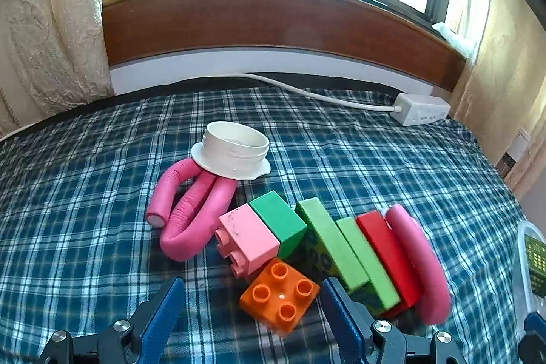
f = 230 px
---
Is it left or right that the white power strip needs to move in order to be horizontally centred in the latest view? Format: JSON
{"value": "left"}
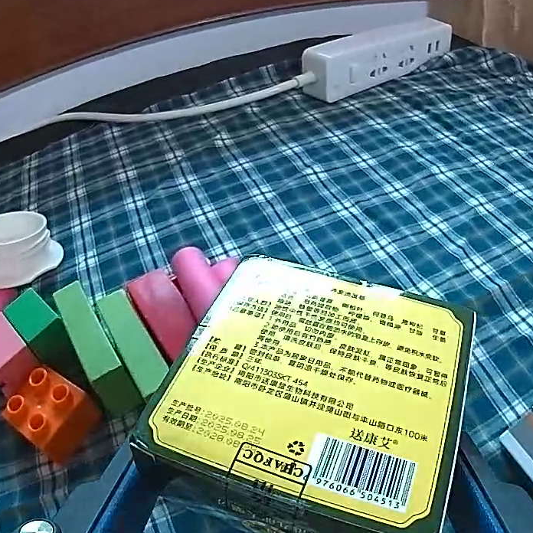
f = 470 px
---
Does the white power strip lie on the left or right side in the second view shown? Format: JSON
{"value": "right"}
